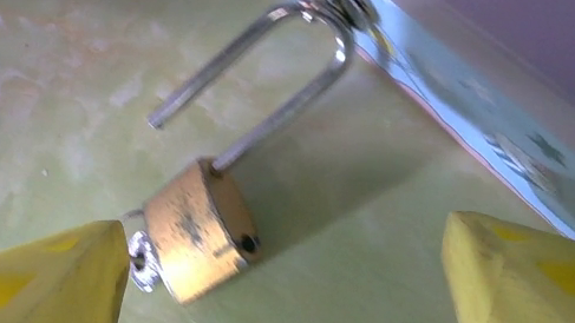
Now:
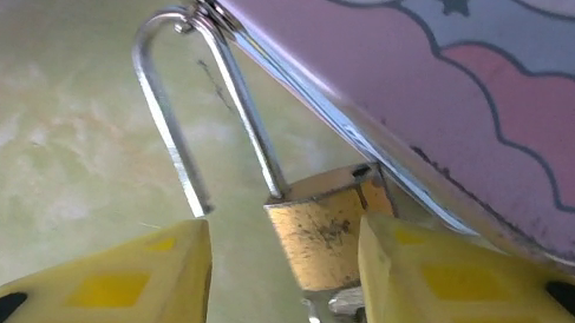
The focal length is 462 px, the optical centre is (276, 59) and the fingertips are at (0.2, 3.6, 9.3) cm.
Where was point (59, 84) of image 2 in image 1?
[182, 40]
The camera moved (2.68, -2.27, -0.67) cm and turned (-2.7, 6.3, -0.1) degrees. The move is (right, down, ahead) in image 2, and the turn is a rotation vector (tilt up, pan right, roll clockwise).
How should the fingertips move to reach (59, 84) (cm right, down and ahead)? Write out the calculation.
In image 1: (182, 40)
Lens distortion: small
Without the rotation = (182, 40) rotated by (2.7, -6.3, 0.1) degrees = (127, 17)
Disparity in x = 127 - 59 = 68 px
Pixels from centre = 127 - 276 = -149 px
Depth = (focal length * move right - pixels from centre * move ahead) / disparity = (462 * 2.68 - (-149) * (-0.67)) / 68 = (1238.16 - 99.83) / 68 = 1138.33 / 68 = 16.7 cm
Right of the camera = (x - centre x) * depth / focal length = (59 - 276) * 16.7 / 462 = -7.8 cm
Down from the camera = (y - centre y) * depth / focal length = (84 - 59) * 16.7 / 462 = 0.9 cm
Offset = (right, down, depth) - fingertips = (-7.8, 0.9, 16.7) - (0.2, 3.6, 9.3) = (-8.0, -2.7, 7.4) cm
Would closing now pinch that exact spot? no
